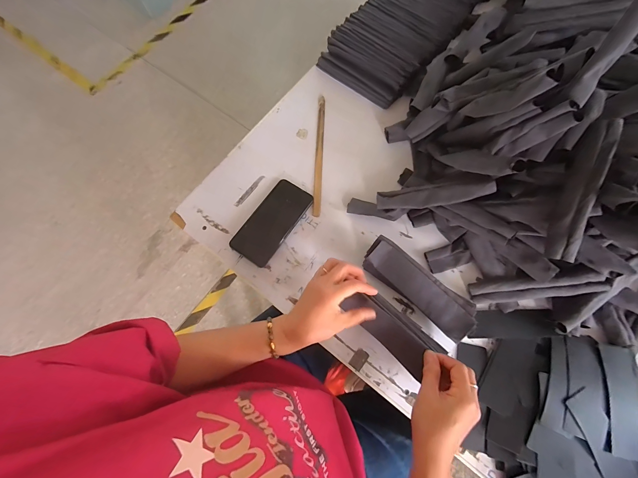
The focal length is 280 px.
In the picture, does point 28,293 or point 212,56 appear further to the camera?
point 212,56

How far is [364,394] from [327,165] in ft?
1.926

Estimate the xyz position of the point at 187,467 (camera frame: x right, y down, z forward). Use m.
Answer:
(-0.092, 0.159, 0.193)

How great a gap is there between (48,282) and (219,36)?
163.9 cm

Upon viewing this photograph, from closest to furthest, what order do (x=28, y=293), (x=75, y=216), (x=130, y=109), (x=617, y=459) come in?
(x=617, y=459) < (x=28, y=293) < (x=75, y=216) < (x=130, y=109)

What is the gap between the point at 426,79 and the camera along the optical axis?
0.525m

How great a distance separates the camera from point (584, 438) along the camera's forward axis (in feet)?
1.299

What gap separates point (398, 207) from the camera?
484 millimetres

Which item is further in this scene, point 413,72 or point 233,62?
point 233,62

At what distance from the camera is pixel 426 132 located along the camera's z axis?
0.503 m

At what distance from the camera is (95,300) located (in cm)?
127.6

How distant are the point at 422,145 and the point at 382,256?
0.796ft

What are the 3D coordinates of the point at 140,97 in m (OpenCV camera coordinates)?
(-1.051, -0.836, 1.634)

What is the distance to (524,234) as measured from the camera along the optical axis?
0.426 metres

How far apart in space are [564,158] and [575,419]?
373 mm

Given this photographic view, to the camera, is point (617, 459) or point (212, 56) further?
point (212, 56)

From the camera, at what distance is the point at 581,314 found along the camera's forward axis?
424 millimetres

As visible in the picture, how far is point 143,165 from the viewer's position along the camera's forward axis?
1511mm

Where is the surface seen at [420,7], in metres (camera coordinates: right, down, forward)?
(0.219, -0.502, 0.601)

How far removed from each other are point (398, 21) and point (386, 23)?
0.027 metres

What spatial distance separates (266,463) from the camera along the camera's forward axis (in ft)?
0.751

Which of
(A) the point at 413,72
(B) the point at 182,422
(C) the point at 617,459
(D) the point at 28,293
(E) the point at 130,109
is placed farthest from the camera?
(E) the point at 130,109

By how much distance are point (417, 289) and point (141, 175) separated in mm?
1581
